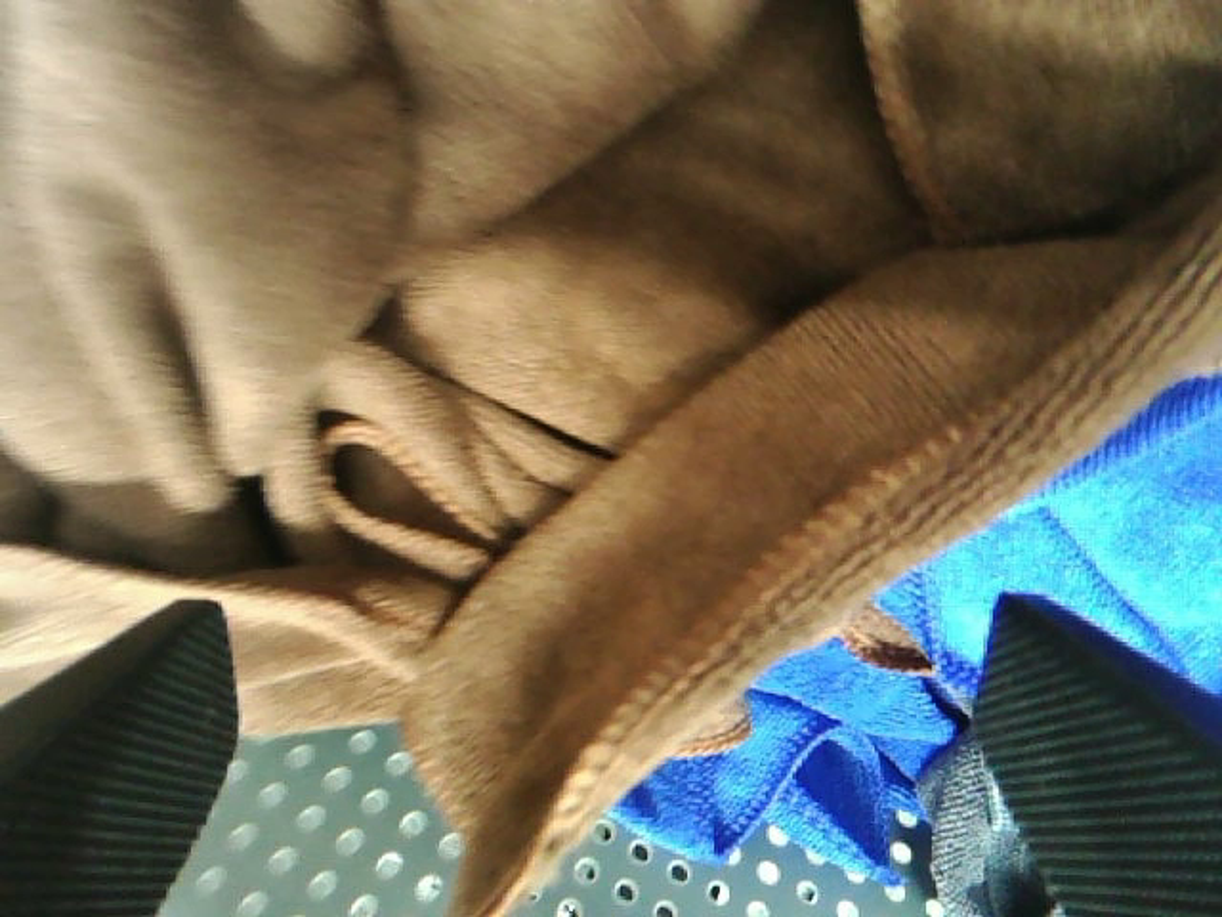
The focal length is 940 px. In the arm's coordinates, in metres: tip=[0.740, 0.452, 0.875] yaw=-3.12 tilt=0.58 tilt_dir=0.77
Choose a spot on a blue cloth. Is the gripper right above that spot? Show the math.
Blue cloth: pixel (1127, 516)
Where the gripper would land: (606, 664)
Offset right in the image ≈ 0.061 m
Offset up in the image ≈ -0.004 m
Image right, in the arm's axes = (cos(yaw), sin(yaw)) = (cos(-3.12), sin(-3.12)) = (-1.000, -0.022)
Image up, in the arm's axes = (-sin(yaw), cos(yaw)) = (0.022, -1.000)
Move = offset right × image right + offset up × image up = 0.061 × (-1.000, -0.022) + (-0.004) × (0.022, -1.000) = (-0.061, 0.003) m
New position = tip + move = (0.740, 0.452) + (-0.061, 0.003) = (0.679, 0.455) m
Distance to move = √((-0.061)² + 0.003²) = 0.061 m
Lined up (within 0.02 m)? 0.061 ≥ 0.02, so no
